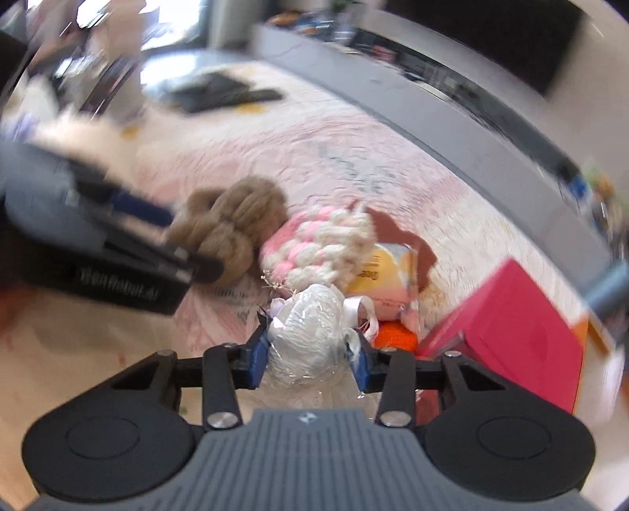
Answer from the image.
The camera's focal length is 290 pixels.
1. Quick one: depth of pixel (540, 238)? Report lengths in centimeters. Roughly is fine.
129 cm
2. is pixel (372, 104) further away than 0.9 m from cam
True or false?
true
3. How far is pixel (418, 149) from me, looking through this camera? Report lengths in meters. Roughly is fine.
0.56 m
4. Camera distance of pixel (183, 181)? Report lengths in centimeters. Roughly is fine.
34 cm
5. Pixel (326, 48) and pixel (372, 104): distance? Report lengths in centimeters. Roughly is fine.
54 cm
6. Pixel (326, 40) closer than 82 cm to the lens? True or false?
false
